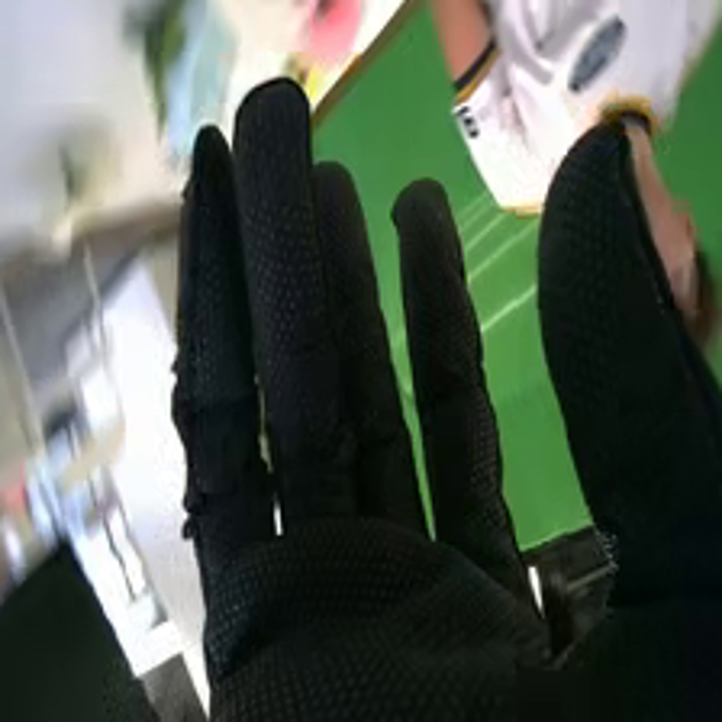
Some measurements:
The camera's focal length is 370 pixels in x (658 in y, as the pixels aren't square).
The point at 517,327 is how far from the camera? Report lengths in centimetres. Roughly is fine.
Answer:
approx. 138 centimetres
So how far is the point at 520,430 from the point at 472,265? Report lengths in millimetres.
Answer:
approx. 458 millimetres
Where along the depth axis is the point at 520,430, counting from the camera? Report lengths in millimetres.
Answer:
approx. 1462 millimetres
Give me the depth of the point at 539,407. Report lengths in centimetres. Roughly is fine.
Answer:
approx. 143 centimetres
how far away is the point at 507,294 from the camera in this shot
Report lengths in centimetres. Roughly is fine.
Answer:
approx. 131 centimetres
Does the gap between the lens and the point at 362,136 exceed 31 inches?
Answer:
yep
